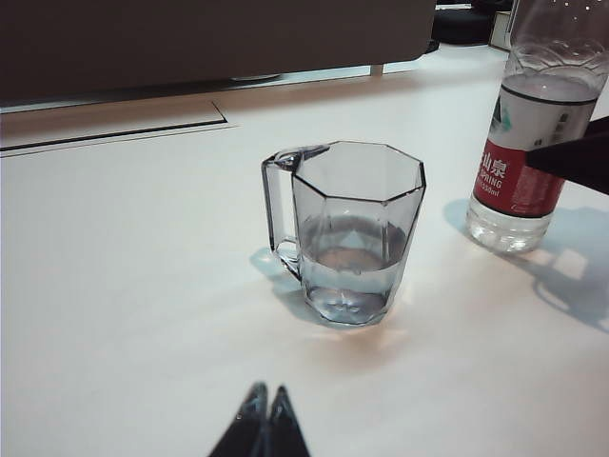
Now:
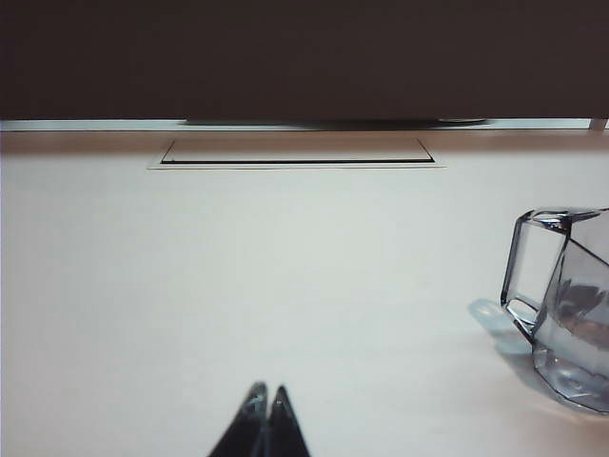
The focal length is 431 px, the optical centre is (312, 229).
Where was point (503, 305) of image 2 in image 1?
[273, 249]
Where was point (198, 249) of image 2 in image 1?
out of view
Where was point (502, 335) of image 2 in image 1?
[279, 277]
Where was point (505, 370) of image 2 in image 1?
[281, 308]
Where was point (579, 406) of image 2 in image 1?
[341, 324]
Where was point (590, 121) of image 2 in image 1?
[370, 67]
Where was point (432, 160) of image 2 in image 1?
[225, 120]
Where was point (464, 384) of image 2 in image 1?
[241, 332]
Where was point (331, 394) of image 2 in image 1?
[98, 382]
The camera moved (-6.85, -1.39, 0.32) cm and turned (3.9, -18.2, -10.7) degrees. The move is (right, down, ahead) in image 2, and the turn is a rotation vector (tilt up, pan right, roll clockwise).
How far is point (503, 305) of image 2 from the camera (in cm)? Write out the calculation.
Same point in image 1: (273, 249)
Lens distortion: small
With the camera's turn undone = (273, 249) rotated by (-3.9, 18.2, 10.7) degrees = (405, 285)
Shift in x = 405 − 503 = -98 px
Pixels from centre = 405 − 312 = 93 px
Depth = (focal length × move right − pixels from centre × move ahead) ÷ shift = (431 × (-6.85) − 93 × 0.32) ÷ (-98) = (-2952.35 − 29.76) ÷ (-98) = -2982.11 ÷ (-98) = 30.4 cm
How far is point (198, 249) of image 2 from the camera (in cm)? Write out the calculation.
Same point in image 1: out of view, so can't triangulate
Estimated depth ≈ 41.0 cm
